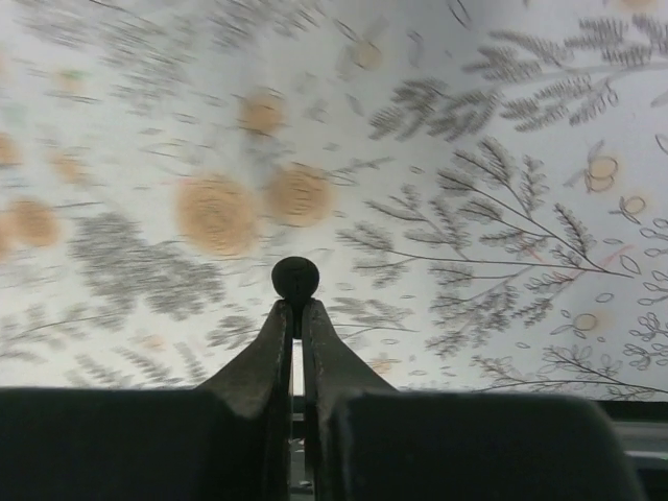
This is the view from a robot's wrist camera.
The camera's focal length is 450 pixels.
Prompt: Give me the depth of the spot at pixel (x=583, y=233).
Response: 18.9 centimeters

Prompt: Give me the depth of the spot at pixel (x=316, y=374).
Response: 8.6 centimeters

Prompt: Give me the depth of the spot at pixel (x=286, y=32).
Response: 17.3 centimeters

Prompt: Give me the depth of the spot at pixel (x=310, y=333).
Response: 11.0 centimeters

